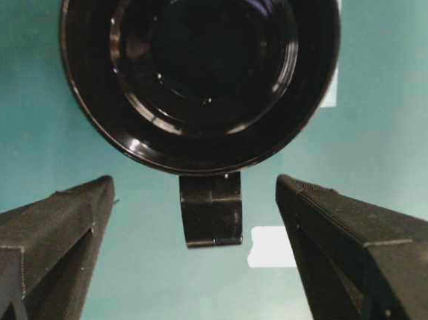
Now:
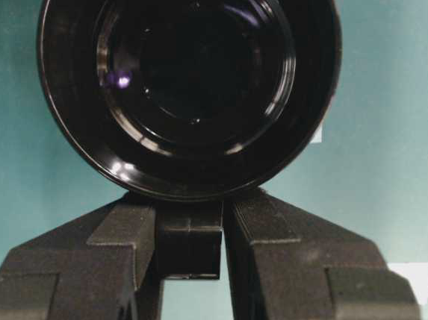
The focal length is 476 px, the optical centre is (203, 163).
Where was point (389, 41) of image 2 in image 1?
[402, 7]
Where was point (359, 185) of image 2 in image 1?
[371, 149]
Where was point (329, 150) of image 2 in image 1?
[341, 115]
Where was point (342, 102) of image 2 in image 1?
[355, 68]
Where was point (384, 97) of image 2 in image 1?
[396, 63]
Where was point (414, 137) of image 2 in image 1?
[425, 103]
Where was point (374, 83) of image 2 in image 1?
[387, 49]
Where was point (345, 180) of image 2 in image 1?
[357, 145]
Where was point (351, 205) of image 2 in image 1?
[362, 169]
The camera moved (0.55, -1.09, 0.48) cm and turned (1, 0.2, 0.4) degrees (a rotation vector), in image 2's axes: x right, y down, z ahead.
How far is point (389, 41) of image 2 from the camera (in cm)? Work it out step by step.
Match in image 1: (402, 7)
Lens distortion: small
With the camera's turn undone = (402, 7) rotated by (-1, -0.2, -0.4) degrees = (398, 15)
Shift in y = 15 − 41 = -26 px
Pixels from centre = 15 − 163 = -148 px
Depth = (focal length × move down − pixels from centre × move ahead) / shift = (476 × (-1.09) − (-148) × 0.48) / (-26) = (-518.84 − (-71.04)) / (-26) = -447.8 / (-26) = 17.2 cm
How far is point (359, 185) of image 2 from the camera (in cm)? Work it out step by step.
Match in image 1: (371, 149)
Lens distortion: small
With the camera's turn undone = (371, 149) rotated by (-1, -0.2, -0.4) degrees = (369, 156)
Shift in y = 156 − 185 = -29 px
Pixels from centre = 156 − 163 = -7 px
Depth = (focal length × move down − pixels from centre × move ahead) / shift = (476 × (-1.09) − (-7) × 0.48) / (-29) = (-518.84 − (-3.36)) / (-29) = -515.48 / (-29) = 17.8 cm
